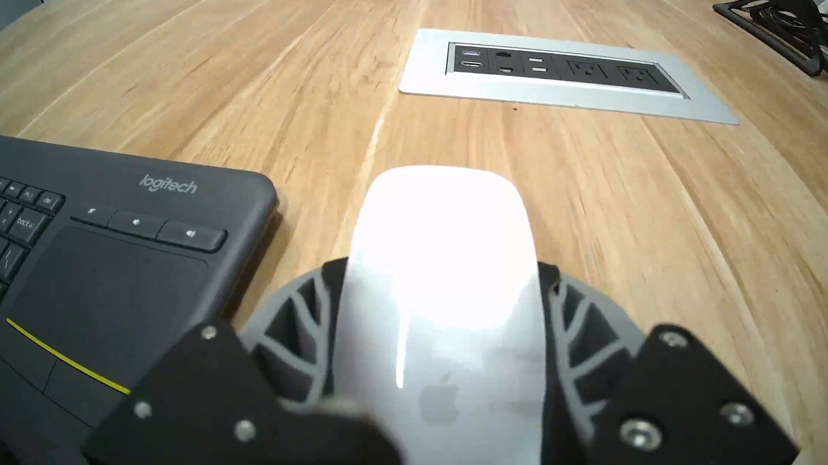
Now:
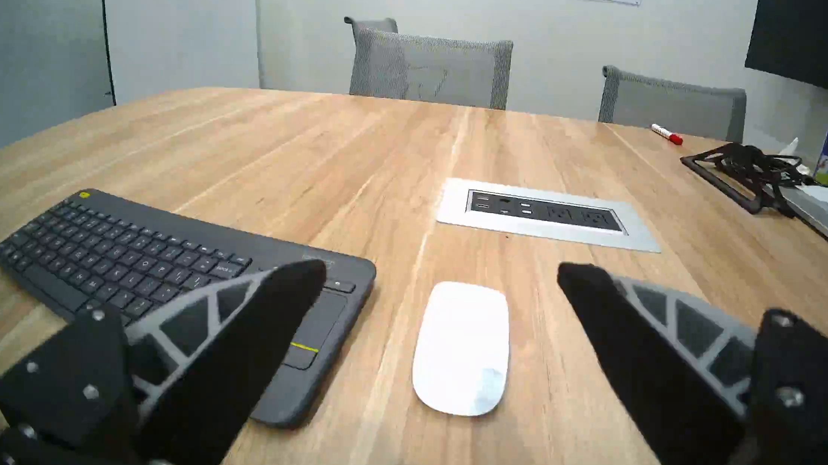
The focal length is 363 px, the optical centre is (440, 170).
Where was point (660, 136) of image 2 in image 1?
out of view
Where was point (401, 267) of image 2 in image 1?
[338, 173]
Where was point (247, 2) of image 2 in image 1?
out of view
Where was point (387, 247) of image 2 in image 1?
[314, 141]
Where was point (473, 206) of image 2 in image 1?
[458, 66]
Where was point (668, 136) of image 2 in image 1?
out of view
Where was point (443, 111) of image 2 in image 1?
out of view
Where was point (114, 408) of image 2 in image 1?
on the gripper
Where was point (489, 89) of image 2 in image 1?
out of view
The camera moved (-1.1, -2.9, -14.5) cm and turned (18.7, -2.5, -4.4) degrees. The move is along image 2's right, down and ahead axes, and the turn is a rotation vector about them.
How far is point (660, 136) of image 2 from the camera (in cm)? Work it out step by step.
In image 1: out of view, so can't triangulate
Estimated depth ≈ 87.5 cm
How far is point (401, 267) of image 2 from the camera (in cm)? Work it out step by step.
In image 1: (338, 173)
Lens distortion: small
With the camera's turn undone = (338, 173) rotated by (-18.7, 2.5, 4.4) degrees = (345, 287)
Disparity in x = 345 - 401 = -56 px
Pixels from centre = 345 - 440 = -95 px
Depth = (focal length * move right - pixels from centre * move ahead) / disparity = (363 * (-1.1) - (-95) * (-14.5)) / (-56) = (-399.3 - 1377.5) / (-56) = -1776.8 / (-56) = 31.7 cm
